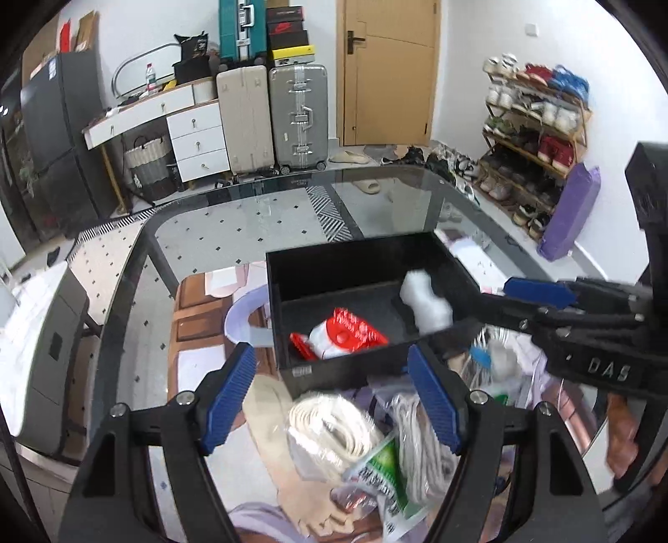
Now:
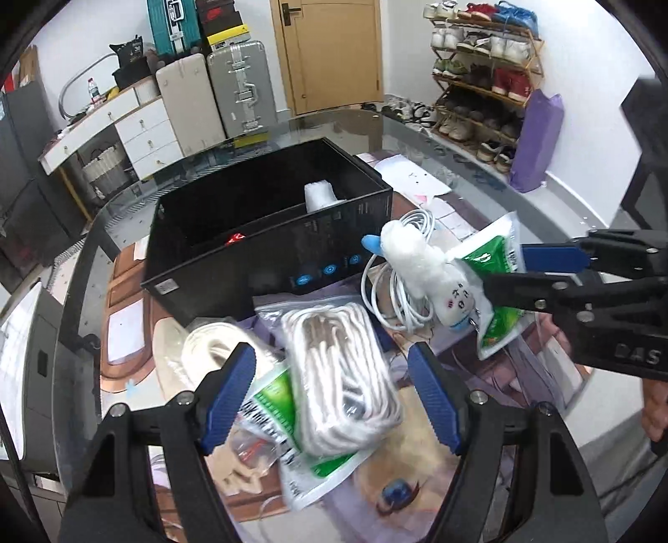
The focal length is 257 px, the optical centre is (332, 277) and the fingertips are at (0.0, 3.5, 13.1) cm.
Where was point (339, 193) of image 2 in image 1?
[436, 286]
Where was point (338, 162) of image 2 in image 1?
[440, 257]
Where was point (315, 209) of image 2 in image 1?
[419, 306]
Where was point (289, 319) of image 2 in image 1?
[403, 406]
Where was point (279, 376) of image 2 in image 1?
[386, 445]
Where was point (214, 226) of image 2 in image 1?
[309, 289]
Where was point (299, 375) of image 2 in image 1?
[413, 449]
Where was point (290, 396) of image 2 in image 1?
[396, 461]
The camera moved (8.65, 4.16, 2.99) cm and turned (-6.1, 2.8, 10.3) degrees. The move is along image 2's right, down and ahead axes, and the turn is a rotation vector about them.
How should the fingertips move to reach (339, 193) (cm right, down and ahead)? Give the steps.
In image 1: (436, 286)
Lens distortion: small
With the camera's turn undone = (436, 286) rotated by (6.1, -2.8, -10.3) degrees = (420, 241)
Disparity in x = 420 - 339 = 81 px
Pixels from centre = 420 - 332 = 88 px
Depth = (focal length * move right - pixels from centre * move ahead) / disparity = (257 * 8.65 - 88 * 2.99) / 81 = (2223.05 - 263.12) / 81 = 1959.93 / 81 = 24.2 cm
Right of the camera: about 0.7 cm
Down from the camera: about -8.2 cm
From the fingertips = (right, down, depth) - fingertips = (0.7, -8.2, 24.2) - (0.0, 3.5, 13.1) = (0.7, -11.7, 11.1) cm
Between the fingers? no
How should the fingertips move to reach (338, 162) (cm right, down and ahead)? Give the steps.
In image 1: (440, 257)
Lens distortion: too large to triangulate
Depth by eye: about 21.6 cm
Right of the camera: about 0.5 cm
Down from the camera: about -10.4 cm
From the fingertips = (right, down, depth) - fingertips = (0.5, -10.4, 21.6) - (0.0, 3.5, 13.1) = (0.5, -13.9, 8.5) cm
Between the fingers? no
